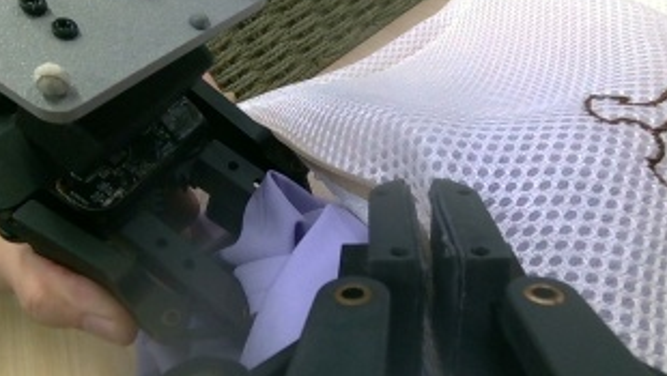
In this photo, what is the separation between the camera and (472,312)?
2.95 inches

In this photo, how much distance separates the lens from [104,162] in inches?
5.75

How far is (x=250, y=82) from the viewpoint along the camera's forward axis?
12.14 inches

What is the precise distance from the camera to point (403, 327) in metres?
0.08

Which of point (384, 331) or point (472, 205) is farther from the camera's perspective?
point (472, 205)

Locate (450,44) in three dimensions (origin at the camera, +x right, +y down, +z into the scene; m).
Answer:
(0.061, -0.074, 0.237)

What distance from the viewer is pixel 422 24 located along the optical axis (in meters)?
0.27

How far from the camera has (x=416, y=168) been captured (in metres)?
0.12

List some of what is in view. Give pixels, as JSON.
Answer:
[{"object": "garment", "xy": [289, 246]}]

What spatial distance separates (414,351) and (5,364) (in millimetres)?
263

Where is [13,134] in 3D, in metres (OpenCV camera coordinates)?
(-0.090, -0.015, 0.141)

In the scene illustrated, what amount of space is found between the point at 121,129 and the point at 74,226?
0.101 feet

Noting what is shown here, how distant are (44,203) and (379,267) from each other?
11.2 centimetres

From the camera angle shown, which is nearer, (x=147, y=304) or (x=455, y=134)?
(x=455, y=134)

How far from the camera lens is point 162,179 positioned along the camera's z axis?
0.519 ft

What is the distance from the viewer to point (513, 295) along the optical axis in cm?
6.8

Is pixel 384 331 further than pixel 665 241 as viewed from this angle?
No

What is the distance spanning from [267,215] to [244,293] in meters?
0.03
